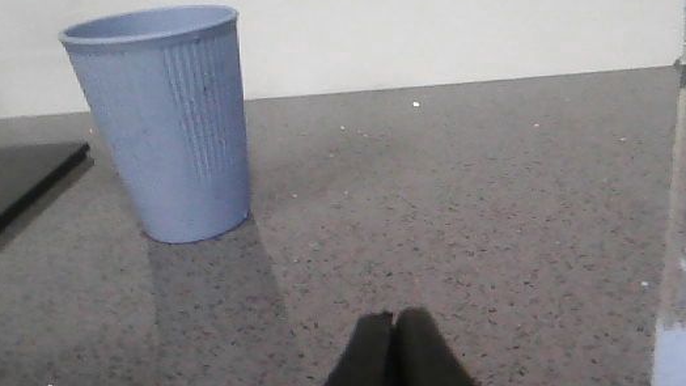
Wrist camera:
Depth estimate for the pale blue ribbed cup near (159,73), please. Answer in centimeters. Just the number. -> 28.7
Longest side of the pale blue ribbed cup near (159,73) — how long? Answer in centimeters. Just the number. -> 12.5
